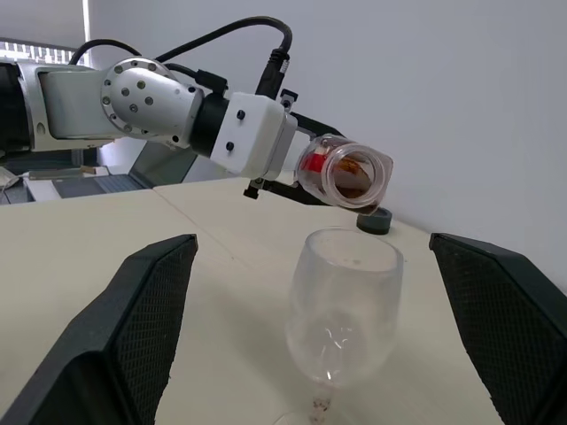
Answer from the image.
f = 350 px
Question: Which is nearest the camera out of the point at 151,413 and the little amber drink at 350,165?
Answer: For the point at 151,413 versus the little amber drink at 350,165, closer to the camera is the point at 151,413.

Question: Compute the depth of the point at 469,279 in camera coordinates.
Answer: From the lens, the point at 469,279 is about 3.3 inches away.

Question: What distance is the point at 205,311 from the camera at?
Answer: Looking through the camera, the point at 205,311 is about 14.2 inches away.

